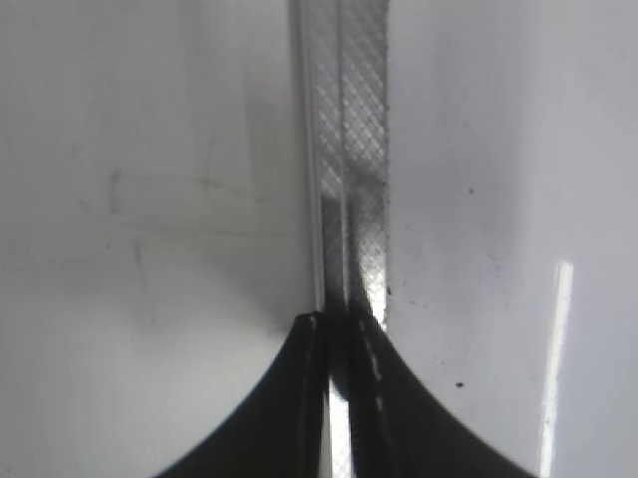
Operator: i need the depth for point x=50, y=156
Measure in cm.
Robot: It's 11.6cm away.
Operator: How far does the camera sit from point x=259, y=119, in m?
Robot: Somewhere near 0.113m.
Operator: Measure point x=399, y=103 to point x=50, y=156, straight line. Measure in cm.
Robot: Around 8.2cm, point to point.
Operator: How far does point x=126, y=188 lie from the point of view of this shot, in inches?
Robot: Depth: 4.8in.
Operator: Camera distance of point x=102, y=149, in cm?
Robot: Looks like 11.8cm.
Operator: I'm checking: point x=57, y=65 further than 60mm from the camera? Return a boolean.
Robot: True
